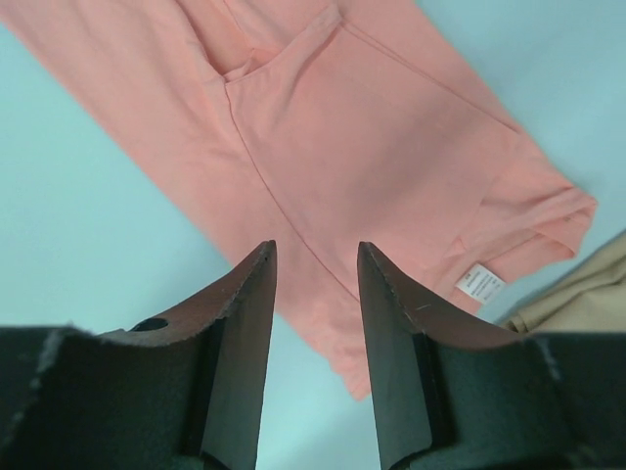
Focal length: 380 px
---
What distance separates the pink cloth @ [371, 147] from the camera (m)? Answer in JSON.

{"answer_m": 0.286}

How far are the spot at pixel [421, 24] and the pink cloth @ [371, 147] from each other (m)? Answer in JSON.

{"answer_m": 0.092}

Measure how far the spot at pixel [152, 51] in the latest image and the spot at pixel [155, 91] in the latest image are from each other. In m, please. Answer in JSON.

{"answer_m": 0.028}

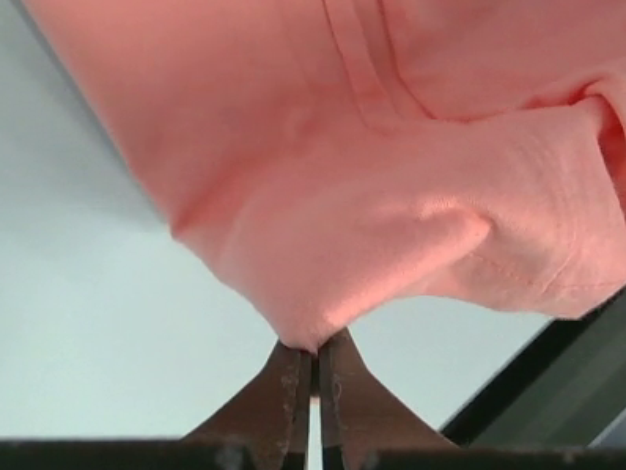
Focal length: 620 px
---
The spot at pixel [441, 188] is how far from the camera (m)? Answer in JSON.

{"answer_m": 0.147}

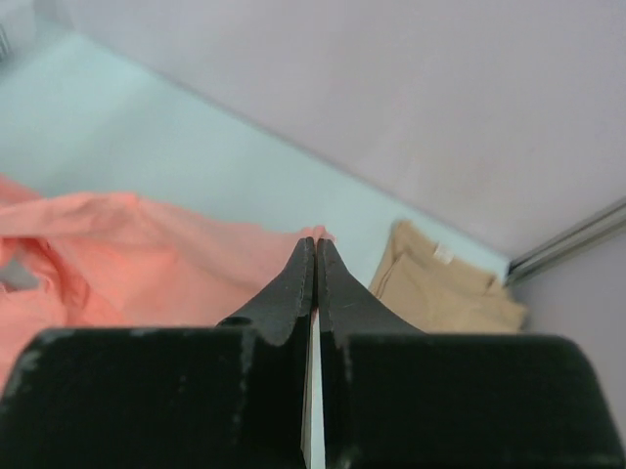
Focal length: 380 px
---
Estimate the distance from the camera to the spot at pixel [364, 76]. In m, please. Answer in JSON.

{"answer_m": 0.539}

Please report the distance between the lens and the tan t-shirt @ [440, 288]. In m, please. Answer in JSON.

{"answer_m": 0.614}

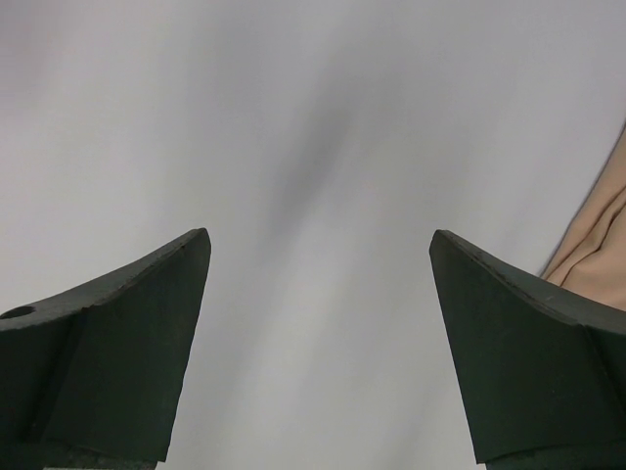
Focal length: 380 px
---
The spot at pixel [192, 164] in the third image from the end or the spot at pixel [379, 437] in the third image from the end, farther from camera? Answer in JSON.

{"answer": "spot at pixel [192, 164] in the third image from the end"}

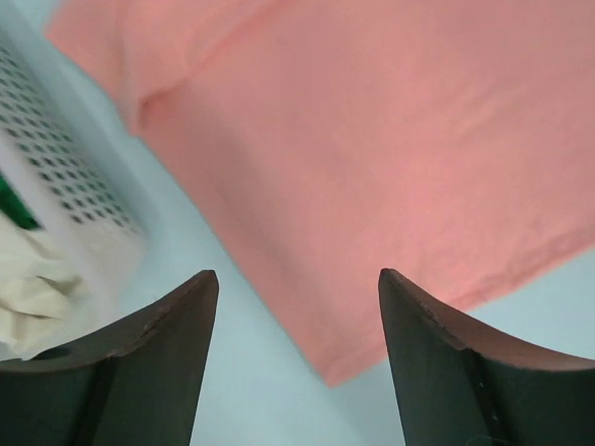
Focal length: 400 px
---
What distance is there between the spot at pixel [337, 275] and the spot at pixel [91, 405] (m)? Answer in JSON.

{"answer_m": 0.248}

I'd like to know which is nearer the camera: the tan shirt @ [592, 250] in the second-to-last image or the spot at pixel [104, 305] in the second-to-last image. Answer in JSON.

{"answer": "spot at pixel [104, 305] in the second-to-last image"}

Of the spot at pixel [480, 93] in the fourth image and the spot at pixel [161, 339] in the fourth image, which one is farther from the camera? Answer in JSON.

{"answer": "spot at pixel [480, 93] in the fourth image"}

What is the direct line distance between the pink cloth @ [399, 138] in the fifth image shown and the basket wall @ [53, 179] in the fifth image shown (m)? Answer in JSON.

{"answer_m": 0.221}

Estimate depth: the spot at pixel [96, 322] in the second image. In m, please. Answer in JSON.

{"answer_m": 0.258}

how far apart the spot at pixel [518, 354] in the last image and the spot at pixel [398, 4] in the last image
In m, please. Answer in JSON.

{"answer_m": 0.234}

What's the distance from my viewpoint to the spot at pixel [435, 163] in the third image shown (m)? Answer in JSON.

{"answer_m": 0.609}

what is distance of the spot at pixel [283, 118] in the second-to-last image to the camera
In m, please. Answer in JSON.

{"answer_m": 0.304}

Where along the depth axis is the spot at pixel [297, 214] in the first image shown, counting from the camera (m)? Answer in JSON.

{"answer_m": 0.296}

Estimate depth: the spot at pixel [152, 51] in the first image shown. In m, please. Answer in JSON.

{"answer_m": 0.278}

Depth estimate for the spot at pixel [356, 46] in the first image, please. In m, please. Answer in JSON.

{"answer_m": 0.274}

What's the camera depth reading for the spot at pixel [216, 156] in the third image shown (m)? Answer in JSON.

{"answer_m": 0.667}

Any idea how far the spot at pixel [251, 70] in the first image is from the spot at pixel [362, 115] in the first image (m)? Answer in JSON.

{"answer_m": 0.087}

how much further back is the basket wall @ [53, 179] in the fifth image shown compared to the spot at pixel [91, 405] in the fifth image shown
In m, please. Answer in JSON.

{"answer_m": 0.182}

